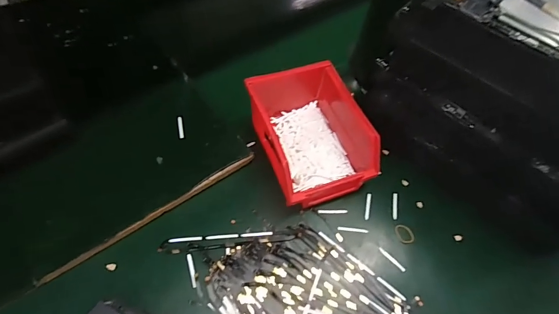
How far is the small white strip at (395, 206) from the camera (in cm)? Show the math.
Edges: (395, 192), (394, 220)
Actual size ≈ 3.1 cm
Apparent size = √((395 - 394)² + (220 - 192)²) = 28 px
Focal length ≈ 350 px
Depth = focal length × actual size / apparent size = 350 × 3.1 / 28 = 38.8 cm
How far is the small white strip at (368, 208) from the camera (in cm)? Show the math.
Edges: (369, 193), (366, 220)
Actual size ≈ 3.0 cm
Apparent size = √((369 - 366)² + (220 - 193)²) = 27 px
Depth = focal length × actual size / apparent size = 350 × 3.0 / 27 = 38.9 cm
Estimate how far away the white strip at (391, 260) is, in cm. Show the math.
Edges: (378, 247), (405, 271)
Actual size ≈ 3.7 cm
Apparent size = √((405 - 378)² + (271 - 247)²) = 36 px
Depth = focal length × actual size / apparent size = 350 × 3.7 / 36 = 36.0 cm
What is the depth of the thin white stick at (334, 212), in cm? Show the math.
Edges: (316, 211), (347, 211)
Actual size ≈ 3.4 cm
Apparent size = 347 - 316 = 31 px
Depth = focal length × actual size / apparent size = 350 × 3.4 / 31 = 38.4 cm
